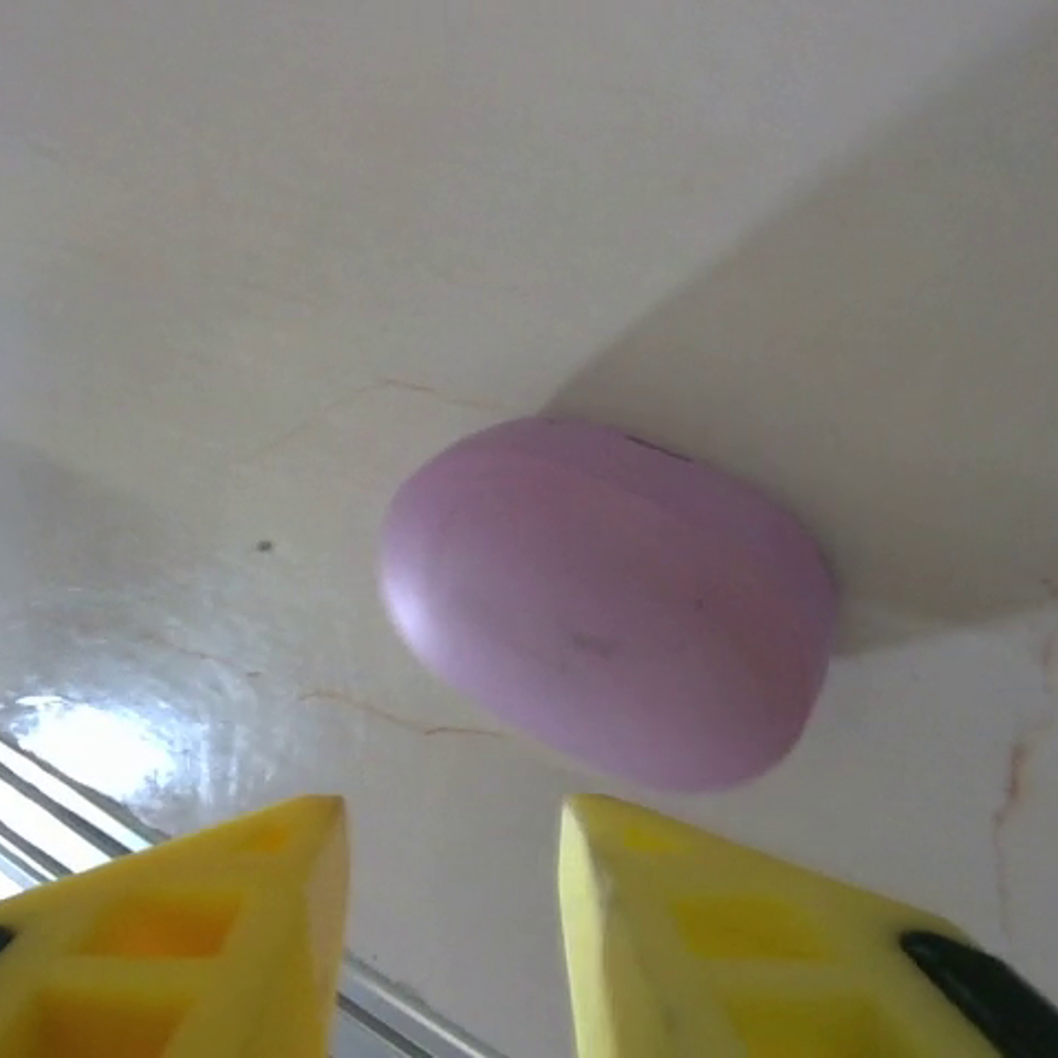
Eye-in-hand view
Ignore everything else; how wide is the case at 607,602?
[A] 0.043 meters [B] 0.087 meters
[A]
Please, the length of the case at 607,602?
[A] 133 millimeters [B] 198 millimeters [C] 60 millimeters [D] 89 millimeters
[C]
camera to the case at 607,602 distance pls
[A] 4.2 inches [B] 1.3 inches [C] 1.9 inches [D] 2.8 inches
[A]
